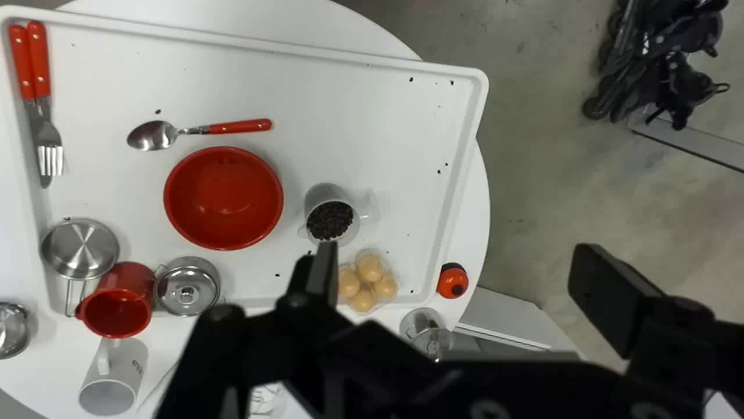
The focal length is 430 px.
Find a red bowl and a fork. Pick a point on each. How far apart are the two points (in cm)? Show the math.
Red bowl: at (223, 198), depth ≈ 64.8 cm
Fork: at (41, 81), depth ≈ 53.1 cm
Gap in the image plane ≈ 23.4 cm
Depth gap = 64.8 - 53.1 = 11.7 cm
Straight-line distance = √(gap in the image plane² + depth gap²) = √(23.4² + 11.7²) = 26.2 cm
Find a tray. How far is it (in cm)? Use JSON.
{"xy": [378, 134], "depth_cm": 67.8}
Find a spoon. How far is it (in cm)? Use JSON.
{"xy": [200, 130], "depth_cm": 60.5}
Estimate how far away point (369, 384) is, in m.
0.09
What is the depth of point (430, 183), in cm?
73.9
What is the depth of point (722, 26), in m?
1.35
